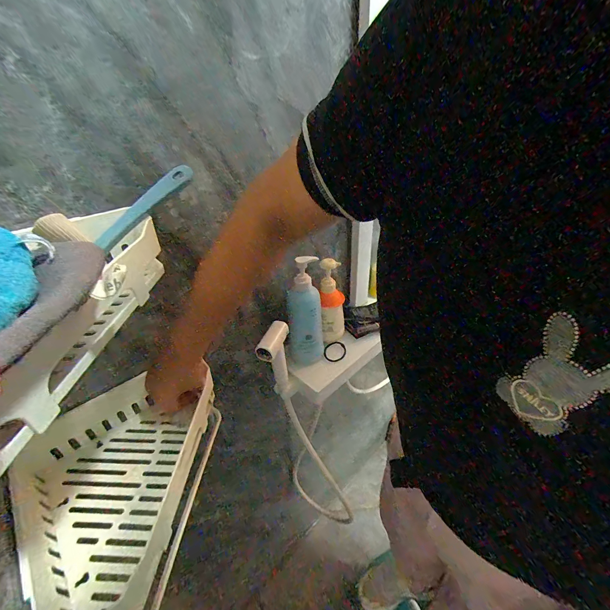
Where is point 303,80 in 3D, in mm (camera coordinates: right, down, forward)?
(-2, -365, 492)

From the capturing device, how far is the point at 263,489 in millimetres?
975

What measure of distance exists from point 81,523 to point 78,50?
1.646 ft

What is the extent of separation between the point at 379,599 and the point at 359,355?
86.4 centimetres

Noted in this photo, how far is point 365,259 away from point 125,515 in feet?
2.122

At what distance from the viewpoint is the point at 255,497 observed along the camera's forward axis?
963 millimetres

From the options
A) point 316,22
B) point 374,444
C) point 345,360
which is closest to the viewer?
point 316,22

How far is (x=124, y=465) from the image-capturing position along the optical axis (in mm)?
416

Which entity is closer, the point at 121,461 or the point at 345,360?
the point at 121,461

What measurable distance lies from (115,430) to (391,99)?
54.9cm

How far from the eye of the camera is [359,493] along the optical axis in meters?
1.467

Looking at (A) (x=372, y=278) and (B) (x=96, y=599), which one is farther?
(A) (x=372, y=278)

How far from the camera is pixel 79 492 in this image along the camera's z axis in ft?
1.275

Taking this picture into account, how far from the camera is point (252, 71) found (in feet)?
1.315

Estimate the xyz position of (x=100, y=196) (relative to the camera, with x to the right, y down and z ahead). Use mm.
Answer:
(-229, -122, 339)

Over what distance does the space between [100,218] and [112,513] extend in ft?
1.163

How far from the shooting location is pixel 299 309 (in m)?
0.568

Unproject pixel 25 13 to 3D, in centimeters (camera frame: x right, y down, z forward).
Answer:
(-21.4, -22.3, 23.1)

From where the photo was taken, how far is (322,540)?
134.9 centimetres

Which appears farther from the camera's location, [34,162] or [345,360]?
[345,360]

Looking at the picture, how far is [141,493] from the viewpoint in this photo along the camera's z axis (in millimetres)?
387

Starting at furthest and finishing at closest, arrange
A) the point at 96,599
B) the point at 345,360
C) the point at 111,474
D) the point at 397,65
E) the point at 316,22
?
the point at 345,360 > the point at 316,22 > the point at 111,474 > the point at 96,599 > the point at 397,65

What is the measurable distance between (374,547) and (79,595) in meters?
1.384
